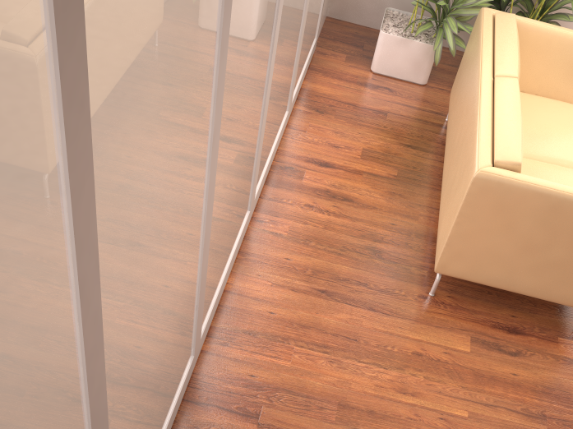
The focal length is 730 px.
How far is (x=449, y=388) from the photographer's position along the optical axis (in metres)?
3.27

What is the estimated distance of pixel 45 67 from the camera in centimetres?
106

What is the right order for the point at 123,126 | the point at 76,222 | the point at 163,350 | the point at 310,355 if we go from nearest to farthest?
1. the point at 76,222
2. the point at 123,126
3. the point at 163,350
4. the point at 310,355

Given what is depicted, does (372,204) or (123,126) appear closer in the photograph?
(123,126)

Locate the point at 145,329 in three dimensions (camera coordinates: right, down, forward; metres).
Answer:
(-0.40, 0.32, 2.04)

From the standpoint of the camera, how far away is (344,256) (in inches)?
152

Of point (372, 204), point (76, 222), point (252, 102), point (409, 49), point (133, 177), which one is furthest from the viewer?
point (409, 49)

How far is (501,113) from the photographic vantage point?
3595 millimetres

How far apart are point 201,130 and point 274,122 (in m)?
1.87

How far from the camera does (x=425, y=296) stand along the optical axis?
3725 mm

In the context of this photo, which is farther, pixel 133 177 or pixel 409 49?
pixel 409 49

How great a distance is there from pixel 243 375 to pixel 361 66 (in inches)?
119

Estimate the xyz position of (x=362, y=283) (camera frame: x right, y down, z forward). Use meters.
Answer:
(0.39, 0.35, 3.73)

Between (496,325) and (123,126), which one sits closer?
(123,126)

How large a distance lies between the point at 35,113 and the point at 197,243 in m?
1.52

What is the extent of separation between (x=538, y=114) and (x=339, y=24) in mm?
2021

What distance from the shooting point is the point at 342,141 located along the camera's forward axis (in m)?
4.69

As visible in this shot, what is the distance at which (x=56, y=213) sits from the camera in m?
1.21

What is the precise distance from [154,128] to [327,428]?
1787mm

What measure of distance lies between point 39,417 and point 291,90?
343cm

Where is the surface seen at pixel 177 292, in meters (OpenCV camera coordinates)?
(-0.36, 0.26, 2.40)

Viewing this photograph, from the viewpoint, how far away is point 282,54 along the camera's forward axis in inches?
145

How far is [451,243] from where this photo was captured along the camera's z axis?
349cm
